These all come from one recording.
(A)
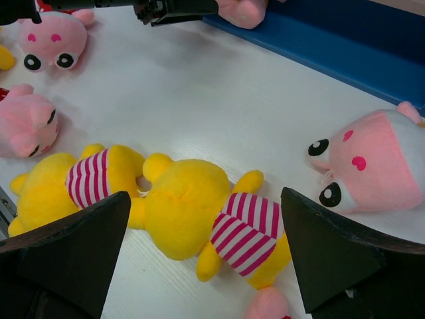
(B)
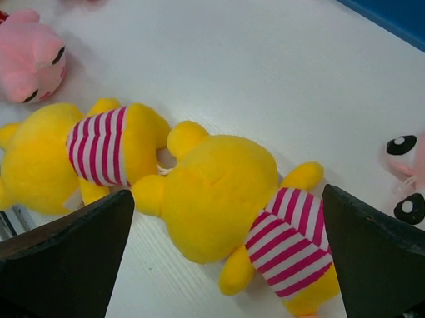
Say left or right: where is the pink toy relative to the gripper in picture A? left
